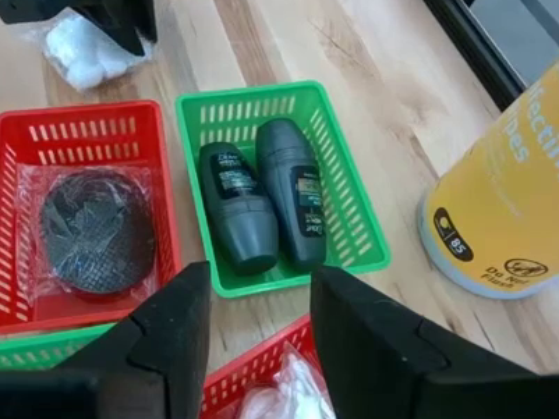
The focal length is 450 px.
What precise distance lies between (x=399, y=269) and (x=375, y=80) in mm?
189

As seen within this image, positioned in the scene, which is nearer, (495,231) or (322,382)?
(322,382)

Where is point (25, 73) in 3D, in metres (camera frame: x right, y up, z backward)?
(-0.223, 0.121, -0.370)

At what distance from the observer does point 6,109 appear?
351 mm

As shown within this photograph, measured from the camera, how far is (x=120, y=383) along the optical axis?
1.60 inches

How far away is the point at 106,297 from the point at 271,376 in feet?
0.387

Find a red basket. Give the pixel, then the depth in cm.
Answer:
(251, 365), 25.1 cm

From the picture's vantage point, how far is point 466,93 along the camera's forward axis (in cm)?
45.7

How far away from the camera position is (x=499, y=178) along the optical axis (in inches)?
11.12

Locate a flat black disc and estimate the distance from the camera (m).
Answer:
[95, 233], 0.291 m

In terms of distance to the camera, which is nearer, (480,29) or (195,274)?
(195,274)

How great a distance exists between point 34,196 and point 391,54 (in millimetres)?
356

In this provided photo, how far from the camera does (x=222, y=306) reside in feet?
1.035

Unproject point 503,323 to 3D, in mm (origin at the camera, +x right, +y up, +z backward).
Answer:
(161, -83, -354)

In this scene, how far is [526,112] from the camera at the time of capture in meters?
0.263

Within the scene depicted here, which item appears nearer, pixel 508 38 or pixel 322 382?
pixel 322 382

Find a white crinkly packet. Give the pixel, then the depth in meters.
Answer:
(85,52), 0.358 meters

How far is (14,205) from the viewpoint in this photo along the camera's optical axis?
0.282 m

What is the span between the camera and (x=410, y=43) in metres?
0.475

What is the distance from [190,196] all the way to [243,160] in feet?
0.167
